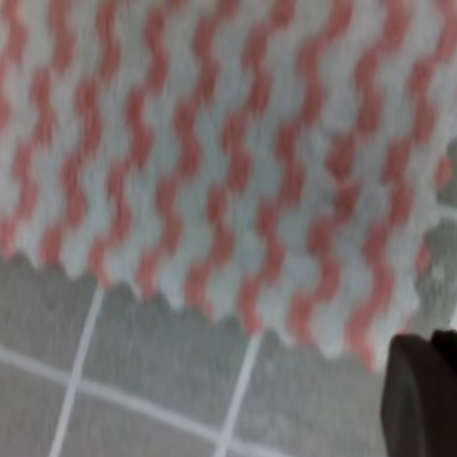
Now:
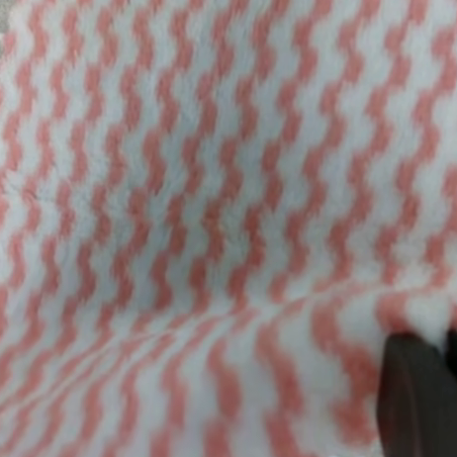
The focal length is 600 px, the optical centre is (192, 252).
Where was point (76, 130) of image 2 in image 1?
out of view
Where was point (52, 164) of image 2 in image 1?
out of view
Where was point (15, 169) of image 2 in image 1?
out of view
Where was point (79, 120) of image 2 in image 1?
out of view
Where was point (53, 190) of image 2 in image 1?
out of view
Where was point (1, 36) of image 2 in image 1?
out of view
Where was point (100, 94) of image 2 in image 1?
out of view
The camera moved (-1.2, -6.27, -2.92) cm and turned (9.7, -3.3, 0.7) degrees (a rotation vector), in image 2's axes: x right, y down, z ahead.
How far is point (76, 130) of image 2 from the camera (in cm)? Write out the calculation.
Match in image 1: out of view, so can't triangulate
Depth ≈ 19.0 cm
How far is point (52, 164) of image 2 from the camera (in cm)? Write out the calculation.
Match in image 1: out of view, so can't triangulate
Depth ≈ 19.1 cm
